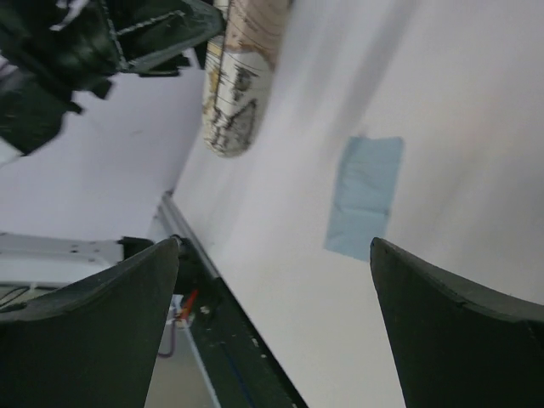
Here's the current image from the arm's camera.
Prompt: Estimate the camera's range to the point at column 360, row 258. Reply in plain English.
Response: The distance from the camera to the point at column 360, row 258 is 0.366 m.

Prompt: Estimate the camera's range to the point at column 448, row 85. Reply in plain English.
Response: The distance from the camera to the point at column 448, row 85 is 0.335 m.

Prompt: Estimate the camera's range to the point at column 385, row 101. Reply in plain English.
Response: The distance from the camera to the point at column 385, row 101 is 0.391 m.

